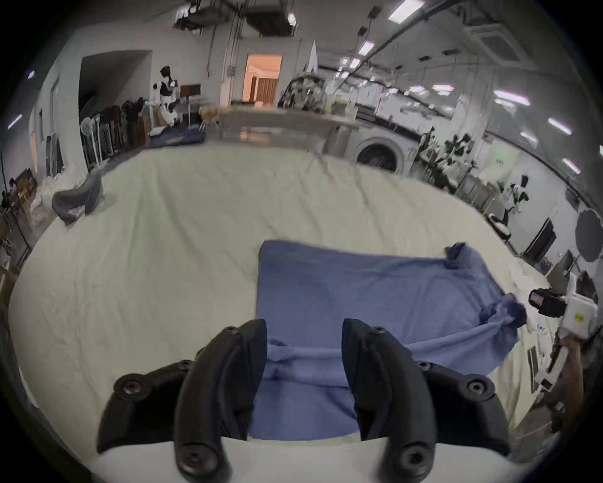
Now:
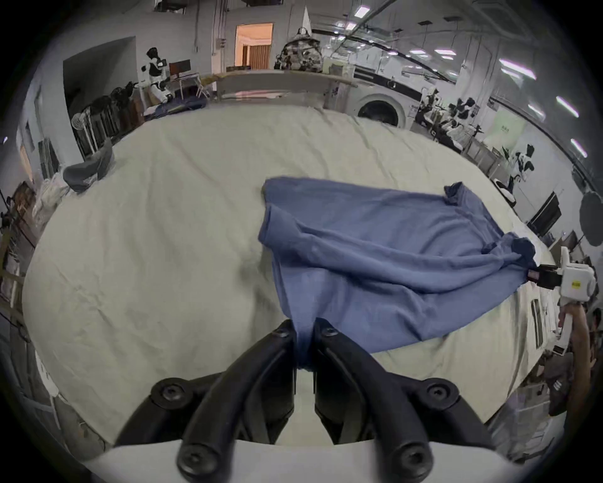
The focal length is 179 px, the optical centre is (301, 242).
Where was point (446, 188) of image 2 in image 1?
[447, 249]
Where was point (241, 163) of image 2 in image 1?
[229, 228]
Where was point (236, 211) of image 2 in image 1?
[220, 294]
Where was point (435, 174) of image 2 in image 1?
[436, 234]
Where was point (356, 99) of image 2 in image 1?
[356, 143]
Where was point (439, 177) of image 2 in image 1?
[440, 236]
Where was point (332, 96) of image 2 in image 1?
[333, 136]
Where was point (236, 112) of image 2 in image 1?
[234, 155]
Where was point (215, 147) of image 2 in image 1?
[205, 201]
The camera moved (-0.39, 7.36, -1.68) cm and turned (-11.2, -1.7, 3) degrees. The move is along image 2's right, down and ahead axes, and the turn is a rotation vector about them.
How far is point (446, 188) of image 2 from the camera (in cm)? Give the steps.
Same point in image 1: (447, 249)
Lens distortion: too large to triangulate
Estimated depth: about 36.2 cm
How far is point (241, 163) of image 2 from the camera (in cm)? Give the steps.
Same point in image 1: (229, 228)
Lens distortion: too large to triangulate
Estimated depth: about 30.8 cm
